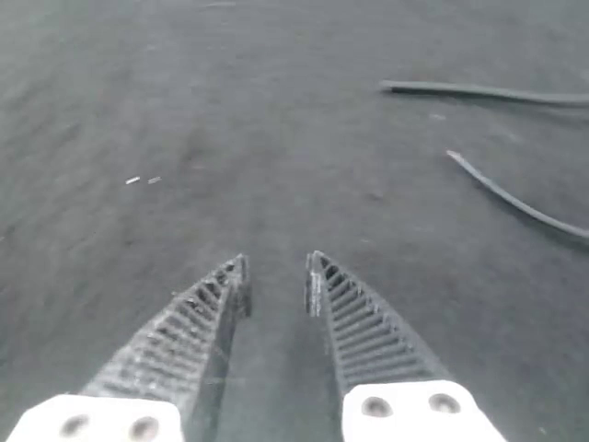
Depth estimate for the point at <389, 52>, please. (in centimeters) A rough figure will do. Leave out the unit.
17
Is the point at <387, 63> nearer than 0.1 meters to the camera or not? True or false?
False
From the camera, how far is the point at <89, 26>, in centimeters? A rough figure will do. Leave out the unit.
18
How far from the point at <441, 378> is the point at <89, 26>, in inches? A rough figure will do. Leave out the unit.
7
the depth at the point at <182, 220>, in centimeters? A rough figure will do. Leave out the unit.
16
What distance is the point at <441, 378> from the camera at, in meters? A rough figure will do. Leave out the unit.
0.08
